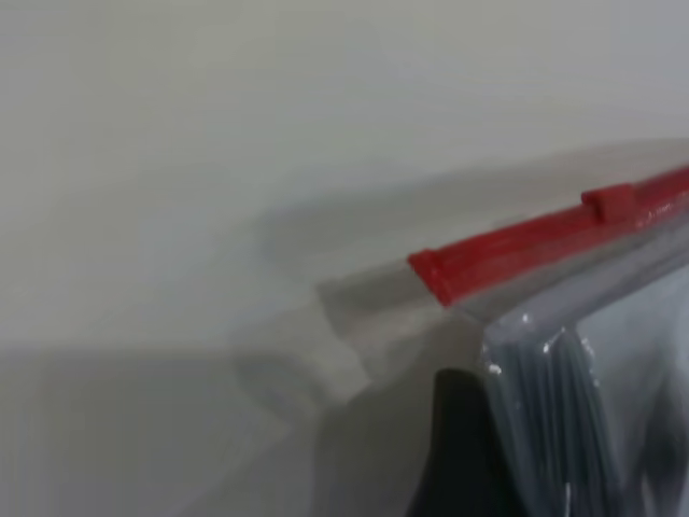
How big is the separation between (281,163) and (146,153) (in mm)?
28

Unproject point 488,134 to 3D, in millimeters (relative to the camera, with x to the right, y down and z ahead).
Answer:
(36, -35, 173)

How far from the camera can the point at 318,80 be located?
15.5cm

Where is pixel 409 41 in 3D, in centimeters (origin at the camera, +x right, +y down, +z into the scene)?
(1.5, -5.8, 17.0)

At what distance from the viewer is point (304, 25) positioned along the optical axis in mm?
158

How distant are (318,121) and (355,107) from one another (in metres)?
0.01

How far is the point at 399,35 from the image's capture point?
6.66 inches

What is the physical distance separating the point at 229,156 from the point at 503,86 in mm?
81

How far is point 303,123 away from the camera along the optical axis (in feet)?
0.50

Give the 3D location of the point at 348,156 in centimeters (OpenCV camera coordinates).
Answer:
(-0.1, -2.5, 15.3)

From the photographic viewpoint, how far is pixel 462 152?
0.17 metres

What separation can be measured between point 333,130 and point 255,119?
18 mm

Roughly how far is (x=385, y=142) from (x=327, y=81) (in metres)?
0.02

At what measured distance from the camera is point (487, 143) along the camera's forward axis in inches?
6.76

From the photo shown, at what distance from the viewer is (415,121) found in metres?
0.16

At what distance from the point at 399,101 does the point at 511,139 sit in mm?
34

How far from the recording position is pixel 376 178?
15.4cm

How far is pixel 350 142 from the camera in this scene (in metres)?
0.15
